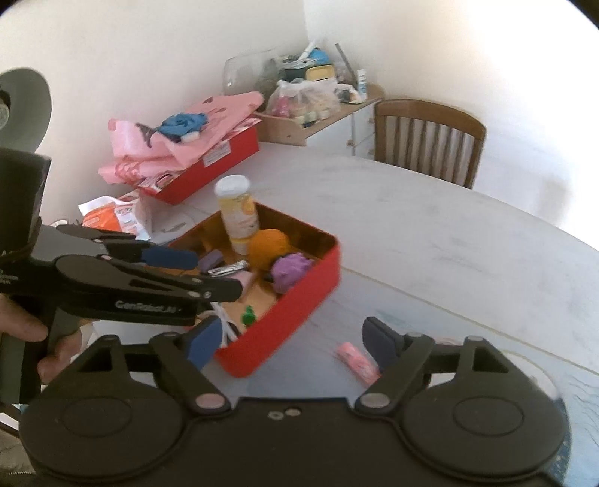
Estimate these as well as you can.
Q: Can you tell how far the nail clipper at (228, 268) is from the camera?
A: about 14.1 inches
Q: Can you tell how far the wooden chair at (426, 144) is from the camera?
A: about 37.9 inches
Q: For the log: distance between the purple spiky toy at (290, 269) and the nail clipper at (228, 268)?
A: about 3.9 inches
